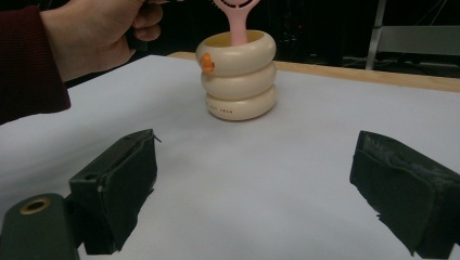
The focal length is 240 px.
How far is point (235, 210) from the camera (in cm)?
20.3
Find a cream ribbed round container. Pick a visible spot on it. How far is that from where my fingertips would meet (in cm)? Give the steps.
Where the fingertips would meet: at (248, 143), depth ≈ 11.2 cm
Cream ribbed round container: at (239, 68), depth ≈ 27.3 cm
Forward = object depth − fingertip depth = 27.3 − 11.2 = 16.1 cm
Right of the fingertips ≈ 0.2 cm
Down from the fingertips ≈ -7.7 cm
Total distance = √(forward² + right² + down²) = √(16.1² + 0.2² + (-7.7)²) = 17.8 cm
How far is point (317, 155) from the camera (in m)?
0.24
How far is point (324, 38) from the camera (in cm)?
171.8
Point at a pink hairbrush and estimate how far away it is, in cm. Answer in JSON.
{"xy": [237, 20], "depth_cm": 28.0}
